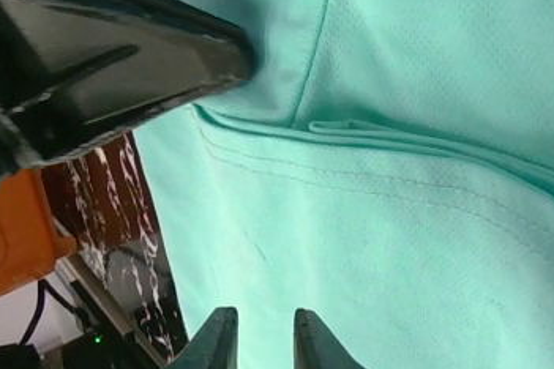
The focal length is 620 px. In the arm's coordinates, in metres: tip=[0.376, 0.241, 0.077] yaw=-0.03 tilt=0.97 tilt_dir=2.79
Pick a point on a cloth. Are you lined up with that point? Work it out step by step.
Cloth: at (420, 177)
Spot straight below the gripper: (431, 237)
Gap right in the picture ~ -0.006 m
Gap up in the picture ~ 0.018 m
Picture right, in the arm's axes = (cos(yaw), sin(yaw)) = (cos(-0.03), sin(-0.03)) = (1.000, -0.030)
Picture up, in the arm's axes = (-sin(yaw), cos(yaw)) = (0.030, 1.000)
Move = gap right * picture right + gap up * picture up = -0.006 * (1.000, -0.030) + 0.018 * (0.030, 1.000) = (-0.005, 0.018) m
Target = tip + move = (0.376, 0.241) + (-0.005, 0.018) = (0.371, 0.259) m
Distance to move = sqrt((-0.005)**2 + 0.018**2) = 0.019 m
Lined up (within 0.02 m)? 0.019 < 0.02, so yes
